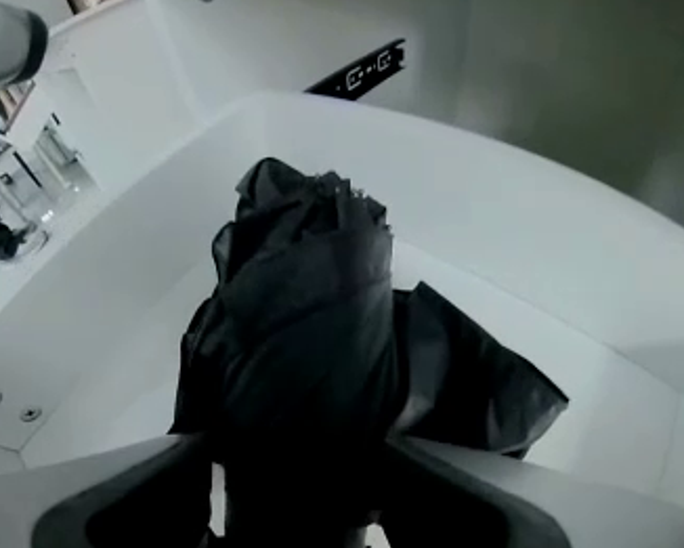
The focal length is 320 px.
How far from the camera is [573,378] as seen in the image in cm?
16.0

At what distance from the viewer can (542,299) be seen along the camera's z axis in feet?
0.572

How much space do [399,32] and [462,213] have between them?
0.300 meters

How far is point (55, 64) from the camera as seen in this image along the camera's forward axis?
0.467 meters

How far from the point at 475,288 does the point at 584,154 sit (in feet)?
1.452

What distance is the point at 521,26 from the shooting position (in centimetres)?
37.4

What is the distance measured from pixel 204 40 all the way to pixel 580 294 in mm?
280

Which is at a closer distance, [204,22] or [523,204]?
[523,204]

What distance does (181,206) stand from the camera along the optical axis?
182 mm

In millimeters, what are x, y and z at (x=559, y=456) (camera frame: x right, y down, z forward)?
(116, 93, 138)

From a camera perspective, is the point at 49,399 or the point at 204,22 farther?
the point at 204,22

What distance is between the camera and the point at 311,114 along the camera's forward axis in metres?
0.184

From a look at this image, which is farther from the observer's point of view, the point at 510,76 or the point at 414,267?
the point at 510,76

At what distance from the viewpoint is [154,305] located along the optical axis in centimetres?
19.1

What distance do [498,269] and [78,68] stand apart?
836 mm

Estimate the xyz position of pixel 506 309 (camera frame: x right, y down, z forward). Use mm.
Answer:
(99, 21, 183)

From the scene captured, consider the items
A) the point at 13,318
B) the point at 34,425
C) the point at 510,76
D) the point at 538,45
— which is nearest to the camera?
the point at 13,318

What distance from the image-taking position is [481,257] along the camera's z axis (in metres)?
0.183

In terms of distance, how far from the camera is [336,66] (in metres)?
0.287

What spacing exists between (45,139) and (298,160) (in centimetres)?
191.6

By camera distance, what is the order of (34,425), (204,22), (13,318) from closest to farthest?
(13,318) < (34,425) < (204,22)

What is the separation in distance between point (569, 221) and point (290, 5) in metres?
0.253

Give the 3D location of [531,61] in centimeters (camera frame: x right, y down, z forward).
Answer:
(29.2, -31.6, 40.2)
